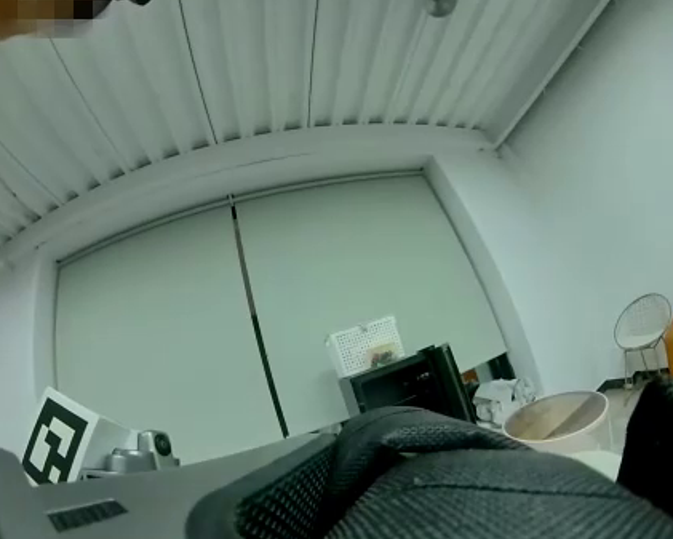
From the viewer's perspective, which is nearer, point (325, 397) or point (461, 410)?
point (461, 410)

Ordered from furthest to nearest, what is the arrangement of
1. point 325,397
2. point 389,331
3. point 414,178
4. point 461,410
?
point 414,178 > point 325,397 > point 389,331 > point 461,410

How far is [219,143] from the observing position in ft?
5.735

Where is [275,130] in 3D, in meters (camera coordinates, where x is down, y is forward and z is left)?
(-1.119, 1.833, 0.479)

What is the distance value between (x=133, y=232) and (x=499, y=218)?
10.134 ft

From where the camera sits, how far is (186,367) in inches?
52.01

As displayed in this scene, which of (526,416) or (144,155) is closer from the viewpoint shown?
(526,416)

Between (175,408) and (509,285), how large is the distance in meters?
2.481

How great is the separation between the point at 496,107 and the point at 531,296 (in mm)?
1961

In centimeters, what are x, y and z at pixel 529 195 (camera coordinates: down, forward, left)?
(-84.6, 212.6, -199.4)

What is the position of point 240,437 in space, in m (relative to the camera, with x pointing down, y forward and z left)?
(0.983, 1.175, 0.591)

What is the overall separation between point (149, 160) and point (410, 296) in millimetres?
2242

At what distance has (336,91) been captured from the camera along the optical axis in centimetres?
167.0

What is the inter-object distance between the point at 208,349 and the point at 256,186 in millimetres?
1306

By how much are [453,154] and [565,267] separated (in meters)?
1.530

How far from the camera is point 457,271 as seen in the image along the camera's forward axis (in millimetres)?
1819

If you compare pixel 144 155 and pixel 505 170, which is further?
pixel 505 170

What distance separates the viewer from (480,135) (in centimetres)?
231.0

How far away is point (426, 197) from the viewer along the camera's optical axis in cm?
212.5

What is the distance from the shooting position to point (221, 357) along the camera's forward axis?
1374 mm

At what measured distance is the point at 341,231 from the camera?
184.9 centimetres

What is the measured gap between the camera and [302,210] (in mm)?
1901

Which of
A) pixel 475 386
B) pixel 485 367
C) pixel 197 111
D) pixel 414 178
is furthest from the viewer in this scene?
pixel 414 178
